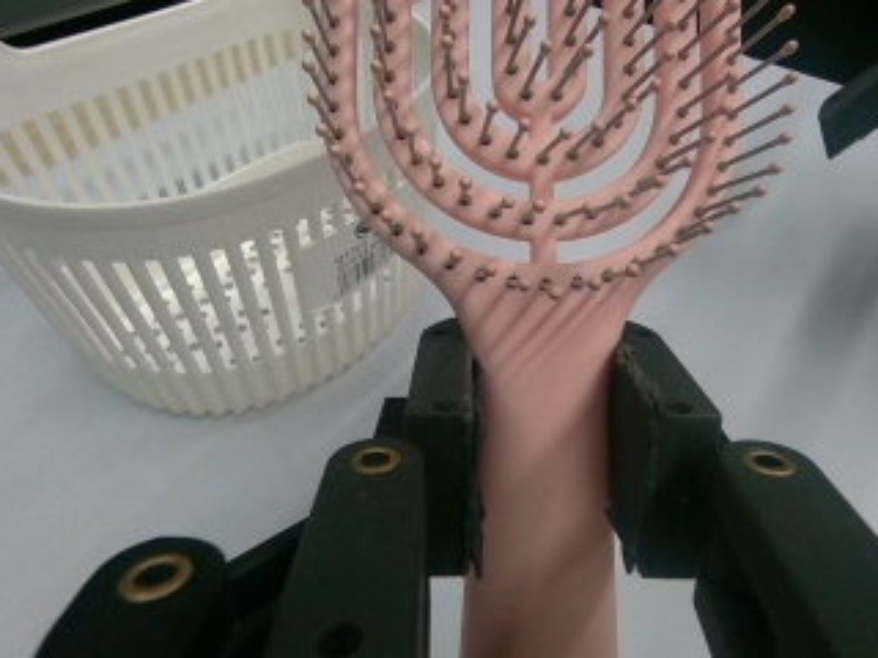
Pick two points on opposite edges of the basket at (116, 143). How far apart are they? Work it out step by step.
Actual size ~ 13.6 cm
Opposite edges: (86, 35), (243, 409)
Size in the image = sqrt((243 - 86)**2 + (409 - 35)**2) = 406 px
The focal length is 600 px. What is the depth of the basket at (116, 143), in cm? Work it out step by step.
Depth = focal length * actual size / size in the image = 600 * 13.6 / 406 = 20.1 cm
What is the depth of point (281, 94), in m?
0.266
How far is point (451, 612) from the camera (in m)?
0.175
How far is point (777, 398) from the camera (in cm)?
24.6
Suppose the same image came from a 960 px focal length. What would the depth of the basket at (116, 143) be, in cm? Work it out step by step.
Depth = focal length * actual size / size in the image = 960 * 13.6 / 406 = 32.2 cm
